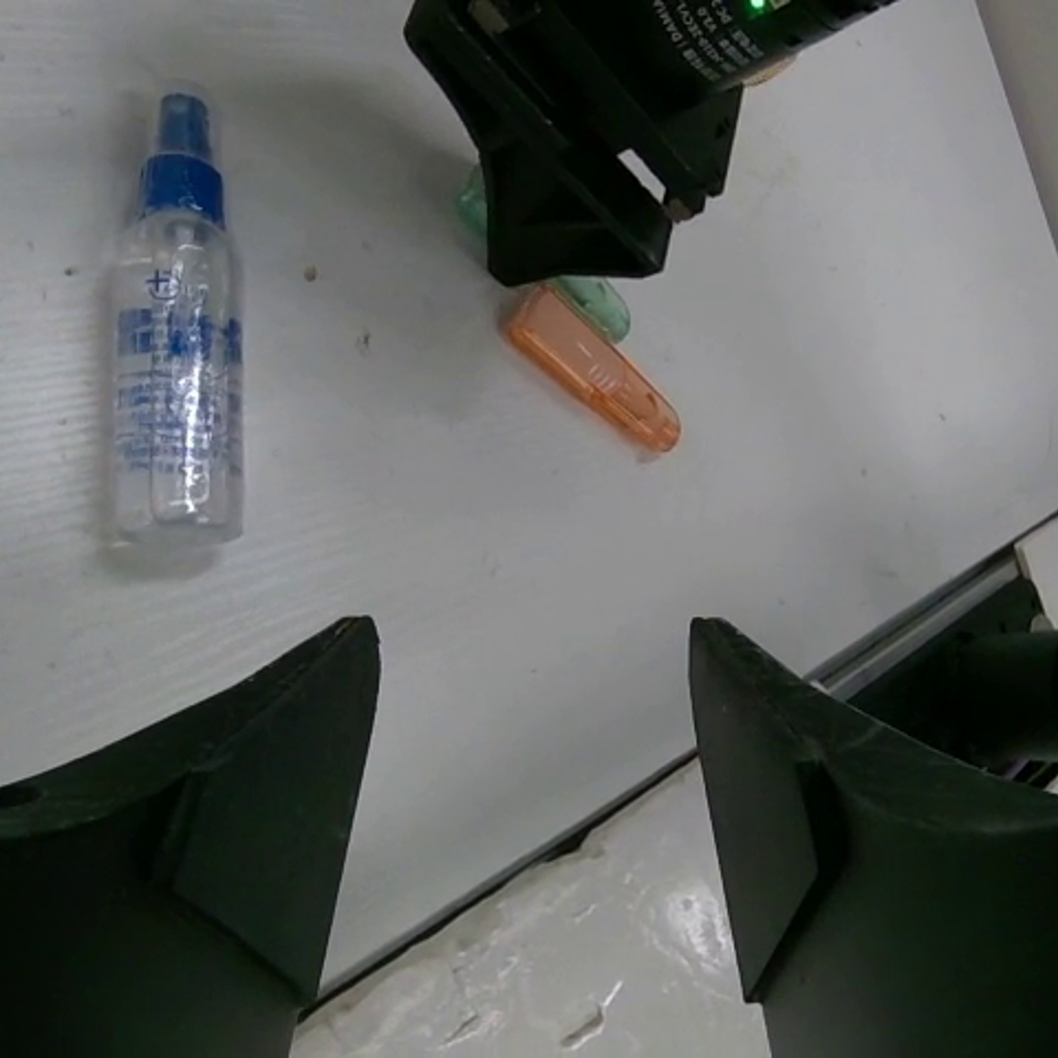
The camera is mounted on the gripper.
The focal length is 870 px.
Measured end to end, the small orange translucent cap is approximately 0.08 meters.
Of the bottle seen at column 175, row 303 and the green highlighter, the camera is closer to the bottle.
The segment joining the small orange translucent cap seen at column 547, row 329 and the green highlighter seen at column 591, row 296 has a length of 0.03 meters.
The small orange translucent cap has a depth from the camera of 0.32 meters.
